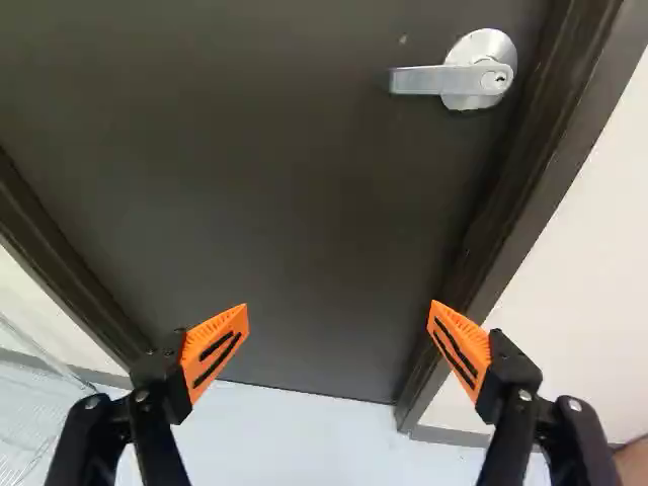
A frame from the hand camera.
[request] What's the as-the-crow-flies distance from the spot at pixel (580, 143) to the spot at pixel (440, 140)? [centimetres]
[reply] Looks like 14.9 centimetres.
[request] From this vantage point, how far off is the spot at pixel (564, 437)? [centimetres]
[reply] Around 9.5 centimetres.
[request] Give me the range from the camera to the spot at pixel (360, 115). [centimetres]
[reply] It's about 33.3 centimetres away.
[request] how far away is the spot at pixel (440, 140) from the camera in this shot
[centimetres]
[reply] 33.7 centimetres from the camera.
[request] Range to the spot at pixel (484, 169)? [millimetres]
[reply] I'd estimate 353 millimetres.
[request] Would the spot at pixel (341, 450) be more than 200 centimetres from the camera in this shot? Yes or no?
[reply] no
